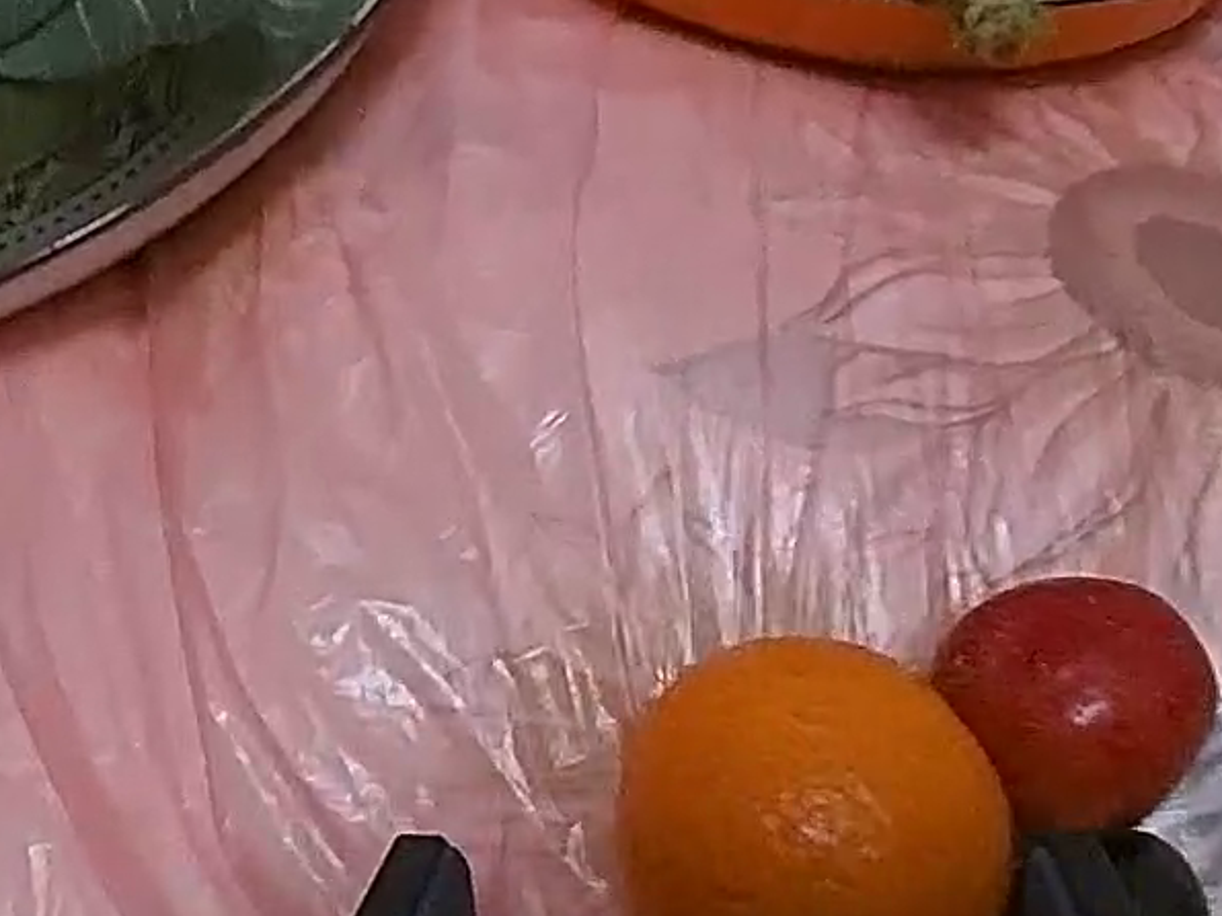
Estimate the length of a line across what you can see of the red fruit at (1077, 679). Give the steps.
Physical size: about 2.9 cm
Opposite edges: (1021, 586), (1155, 810)
Size in pixels = sqrt((1155 - 1021)^2 + (810 - 586)^2) = 261 px
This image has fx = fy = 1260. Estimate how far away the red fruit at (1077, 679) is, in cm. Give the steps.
Depth = focal length * physical size / size in pixels = 1260 * 2.9 / 261 = 14.0 cm
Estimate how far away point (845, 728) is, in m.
0.12
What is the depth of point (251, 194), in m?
0.18
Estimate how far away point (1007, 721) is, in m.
0.13
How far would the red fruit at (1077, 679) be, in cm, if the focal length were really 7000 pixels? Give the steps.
Depth = focal length * physical size / size in pixels = 7000 * 2.9 / 261 = 77.8 cm
